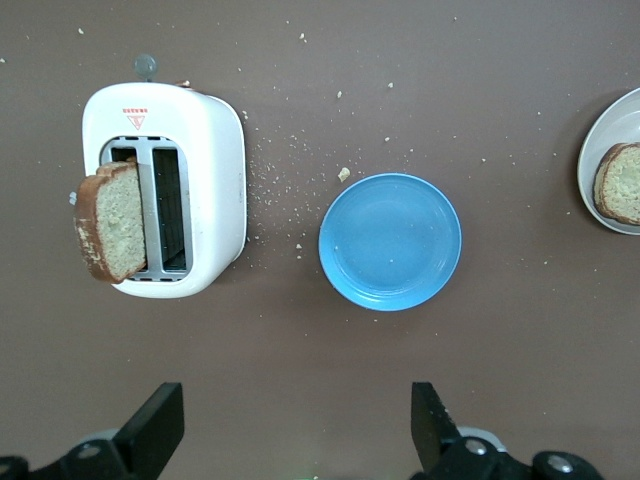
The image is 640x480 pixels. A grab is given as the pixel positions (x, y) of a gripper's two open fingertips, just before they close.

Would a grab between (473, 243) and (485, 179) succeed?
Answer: No

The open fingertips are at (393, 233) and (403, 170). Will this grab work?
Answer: Yes

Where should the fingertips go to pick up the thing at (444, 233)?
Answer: [[393, 234], [396, 170]]

